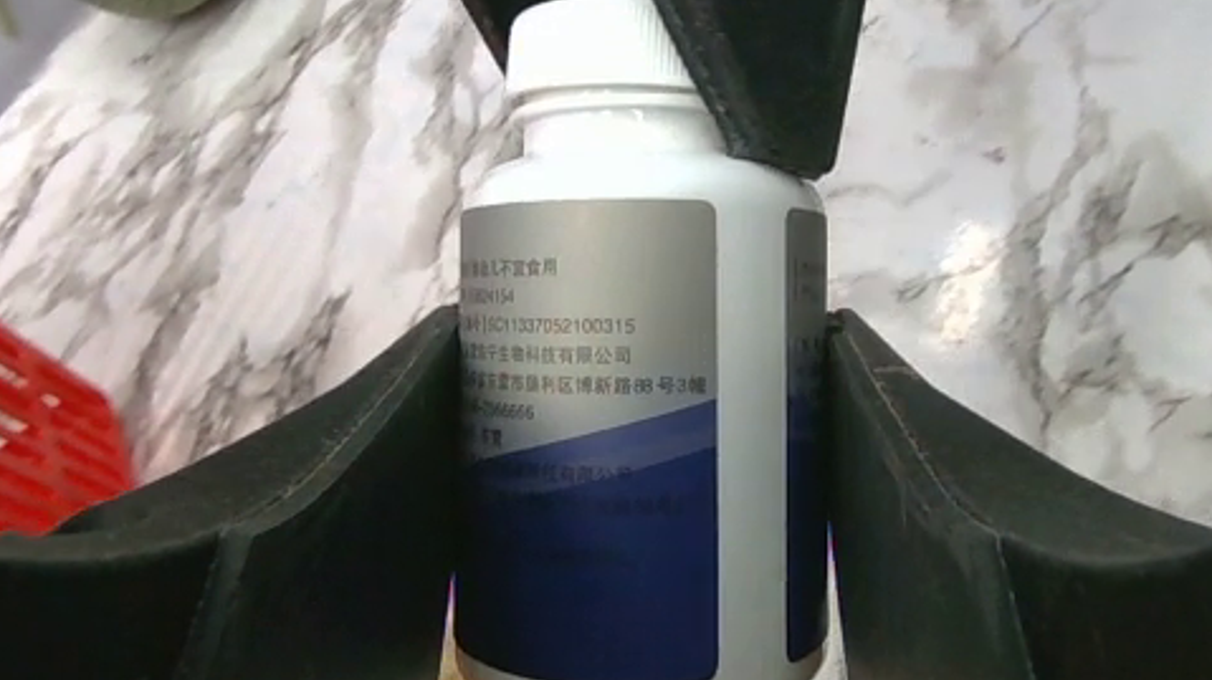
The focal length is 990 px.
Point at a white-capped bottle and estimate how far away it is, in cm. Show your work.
Position in the image: (643, 271)
Opposite edges: (464, 362), (818, 362)
Apparent size = 818 − 464 = 354 px
Real size ≈ 4.4 cm
Depth = focal length × real size / apparent size = 990 × 4.4 / 354 = 12.3 cm
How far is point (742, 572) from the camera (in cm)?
11.2
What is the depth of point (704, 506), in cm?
11.1
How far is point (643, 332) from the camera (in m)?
0.113
